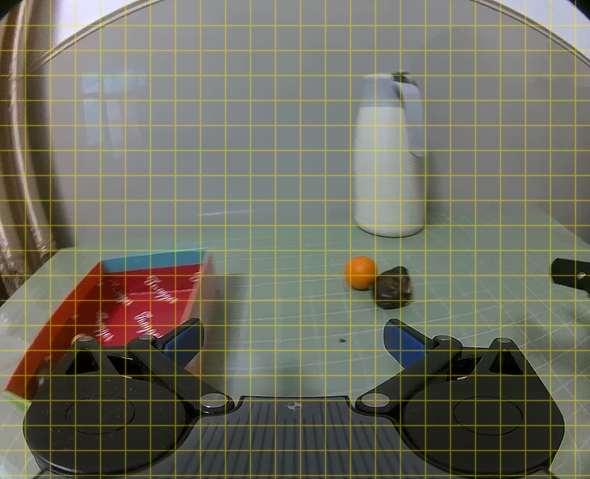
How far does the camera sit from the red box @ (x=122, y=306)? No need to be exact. 0.31 m
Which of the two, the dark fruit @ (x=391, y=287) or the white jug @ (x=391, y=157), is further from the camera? the white jug
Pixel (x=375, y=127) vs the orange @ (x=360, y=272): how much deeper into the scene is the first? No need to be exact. 0.07 m
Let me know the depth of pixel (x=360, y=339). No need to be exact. 0.25 m
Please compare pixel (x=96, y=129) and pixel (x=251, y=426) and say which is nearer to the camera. pixel (x=251, y=426)
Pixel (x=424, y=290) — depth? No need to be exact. 0.31 m
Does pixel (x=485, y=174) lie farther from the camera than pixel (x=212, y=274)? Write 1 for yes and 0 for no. 1
